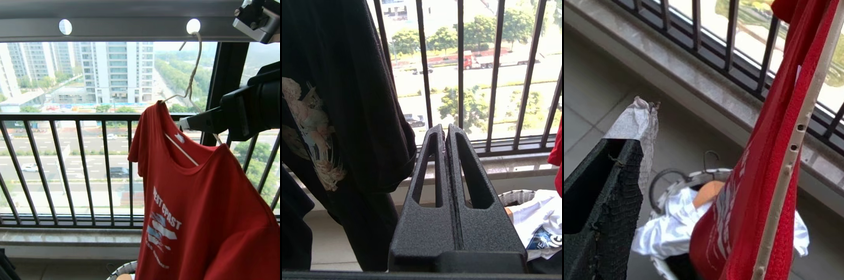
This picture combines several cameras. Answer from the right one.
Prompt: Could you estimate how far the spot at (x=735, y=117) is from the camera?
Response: 1.154 m

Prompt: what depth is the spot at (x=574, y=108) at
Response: 1.402 m

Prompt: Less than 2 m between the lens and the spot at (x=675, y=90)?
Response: yes

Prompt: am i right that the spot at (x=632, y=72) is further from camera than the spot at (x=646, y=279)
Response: yes

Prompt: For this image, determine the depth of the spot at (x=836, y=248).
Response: 1.128 m

